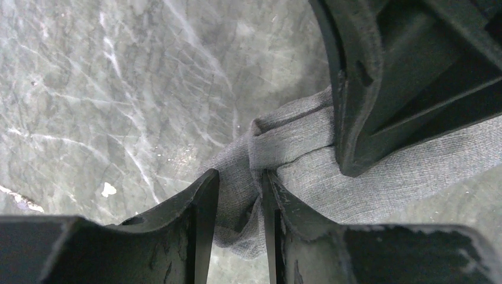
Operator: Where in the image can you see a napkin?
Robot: (296, 142)
